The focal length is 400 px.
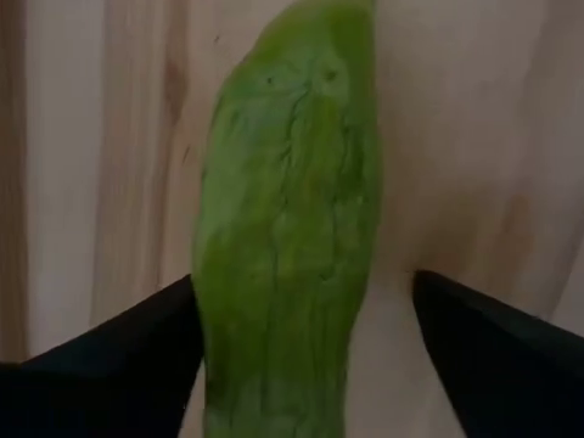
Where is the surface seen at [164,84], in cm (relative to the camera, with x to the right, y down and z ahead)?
(-3.4, -3.6, 10.4)

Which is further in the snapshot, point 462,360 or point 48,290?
point 48,290

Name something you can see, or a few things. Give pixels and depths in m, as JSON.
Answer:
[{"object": "long green vegetable", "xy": [288, 219], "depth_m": 0.076}]

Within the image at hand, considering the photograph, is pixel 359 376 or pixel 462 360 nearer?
pixel 462 360

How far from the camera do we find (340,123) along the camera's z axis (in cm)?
7.5

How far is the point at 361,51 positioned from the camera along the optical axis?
76 mm

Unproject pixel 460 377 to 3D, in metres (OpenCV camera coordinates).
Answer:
(0.037, 0.035, 0.086)

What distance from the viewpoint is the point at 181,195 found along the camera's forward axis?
0.361ft

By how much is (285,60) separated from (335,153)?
2.0cm

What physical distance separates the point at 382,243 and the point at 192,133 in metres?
0.058

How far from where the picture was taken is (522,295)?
10.1 cm

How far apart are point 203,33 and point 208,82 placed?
1.2 centimetres

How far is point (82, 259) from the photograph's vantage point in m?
0.122

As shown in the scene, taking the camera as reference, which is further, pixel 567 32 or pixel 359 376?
pixel 359 376

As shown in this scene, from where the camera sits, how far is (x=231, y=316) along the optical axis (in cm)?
8.0

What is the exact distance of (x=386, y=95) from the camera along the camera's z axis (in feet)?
0.309

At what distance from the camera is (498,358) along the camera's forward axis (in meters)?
0.074

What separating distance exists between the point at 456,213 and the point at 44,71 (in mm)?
118
